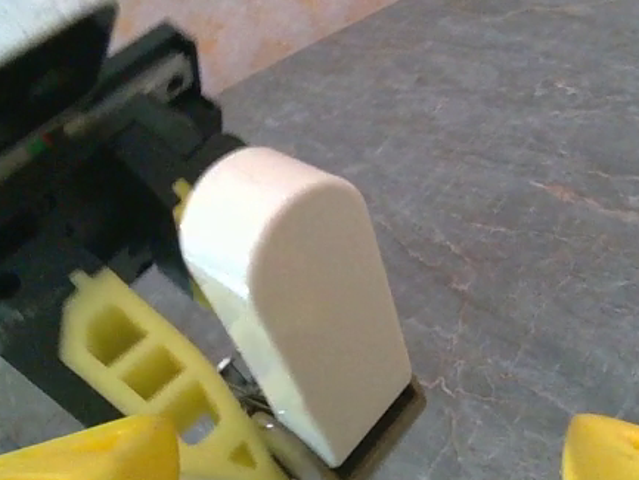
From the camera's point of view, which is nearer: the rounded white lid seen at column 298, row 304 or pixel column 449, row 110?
the rounded white lid seen at column 298, row 304

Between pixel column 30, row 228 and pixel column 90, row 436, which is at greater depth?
My answer is pixel column 30, row 228.

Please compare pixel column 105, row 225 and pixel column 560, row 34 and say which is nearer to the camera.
Pixel column 105, row 225 is in front.

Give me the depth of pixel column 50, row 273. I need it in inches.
Estimated at 5.0 inches.

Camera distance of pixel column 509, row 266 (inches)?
Somewhere near 13.8 inches.

